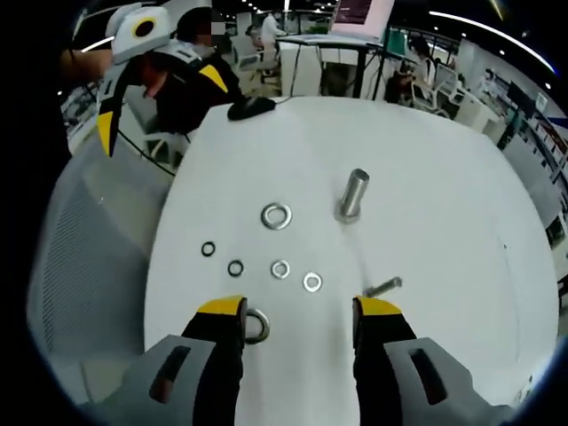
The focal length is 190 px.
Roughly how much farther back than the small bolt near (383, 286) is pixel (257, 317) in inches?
1.0 inches
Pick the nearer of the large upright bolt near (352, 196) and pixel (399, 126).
The large upright bolt near (352, 196)
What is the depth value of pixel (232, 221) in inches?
8.4 inches
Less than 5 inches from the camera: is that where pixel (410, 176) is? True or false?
False
